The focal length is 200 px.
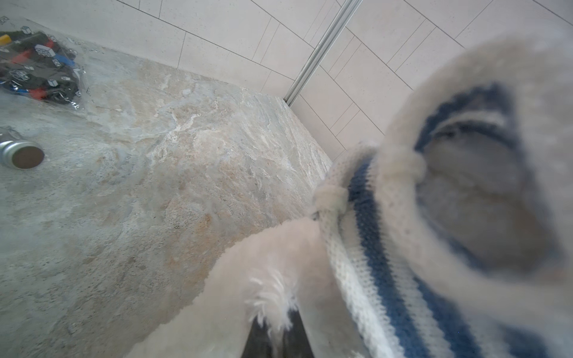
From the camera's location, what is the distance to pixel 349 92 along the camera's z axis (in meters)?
0.72

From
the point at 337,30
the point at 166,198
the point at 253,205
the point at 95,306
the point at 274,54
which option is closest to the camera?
the point at 95,306

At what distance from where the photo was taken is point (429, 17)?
56.6cm

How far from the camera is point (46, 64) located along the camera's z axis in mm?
260

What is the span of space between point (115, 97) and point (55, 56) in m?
0.07

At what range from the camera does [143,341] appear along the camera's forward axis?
18.3cm

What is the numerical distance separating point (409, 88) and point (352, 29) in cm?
27.9

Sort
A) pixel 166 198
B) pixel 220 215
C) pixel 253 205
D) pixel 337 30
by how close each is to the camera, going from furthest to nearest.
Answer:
pixel 337 30
pixel 253 205
pixel 220 215
pixel 166 198

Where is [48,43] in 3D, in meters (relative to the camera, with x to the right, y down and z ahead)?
(-0.314, -0.191, 0.276)

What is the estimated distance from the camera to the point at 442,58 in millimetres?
560

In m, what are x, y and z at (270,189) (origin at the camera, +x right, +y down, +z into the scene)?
(-0.013, -0.001, 0.422)

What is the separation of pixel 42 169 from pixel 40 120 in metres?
0.07

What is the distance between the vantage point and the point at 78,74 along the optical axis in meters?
0.28

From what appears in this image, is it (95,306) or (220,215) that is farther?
(220,215)

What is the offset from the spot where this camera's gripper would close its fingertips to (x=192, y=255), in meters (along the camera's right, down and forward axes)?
(-0.106, 0.026, 0.159)

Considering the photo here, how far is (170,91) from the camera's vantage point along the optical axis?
423 millimetres

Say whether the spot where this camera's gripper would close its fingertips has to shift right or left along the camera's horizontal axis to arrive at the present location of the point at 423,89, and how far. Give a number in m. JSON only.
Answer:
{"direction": "right", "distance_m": 0.045}

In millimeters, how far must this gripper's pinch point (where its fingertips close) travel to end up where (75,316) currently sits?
192

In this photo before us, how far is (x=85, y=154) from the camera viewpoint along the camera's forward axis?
0.25m

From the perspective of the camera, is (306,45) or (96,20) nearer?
(96,20)

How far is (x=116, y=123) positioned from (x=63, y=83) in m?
0.07

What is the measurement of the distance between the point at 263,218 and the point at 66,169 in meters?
0.26

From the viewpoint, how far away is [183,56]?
50.9cm

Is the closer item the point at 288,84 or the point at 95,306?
the point at 95,306

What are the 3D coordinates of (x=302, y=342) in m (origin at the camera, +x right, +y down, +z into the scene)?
(0.009, 0.046, 0.065)

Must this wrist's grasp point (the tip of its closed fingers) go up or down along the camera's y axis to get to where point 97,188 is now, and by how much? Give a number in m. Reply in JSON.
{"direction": "up", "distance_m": 0.053}

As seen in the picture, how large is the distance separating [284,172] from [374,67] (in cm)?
48.6
